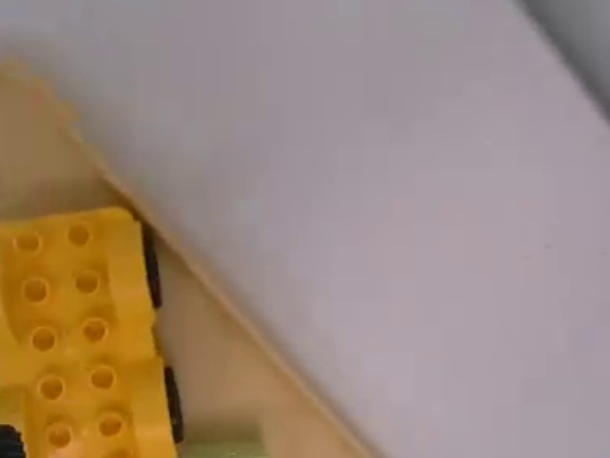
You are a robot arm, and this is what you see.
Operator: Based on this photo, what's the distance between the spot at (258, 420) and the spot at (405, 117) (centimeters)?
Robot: 13.7 centimeters.
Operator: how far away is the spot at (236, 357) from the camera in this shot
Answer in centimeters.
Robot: 24.2 centimeters.
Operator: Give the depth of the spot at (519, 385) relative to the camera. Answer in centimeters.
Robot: 27.1 centimeters.
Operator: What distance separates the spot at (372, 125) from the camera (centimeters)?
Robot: 26.1 centimeters.
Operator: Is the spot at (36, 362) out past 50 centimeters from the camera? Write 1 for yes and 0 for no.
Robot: 0
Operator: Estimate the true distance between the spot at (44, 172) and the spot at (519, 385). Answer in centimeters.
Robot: 21.3 centimeters.
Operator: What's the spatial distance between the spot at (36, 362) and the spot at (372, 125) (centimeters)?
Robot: 15.5 centimeters.
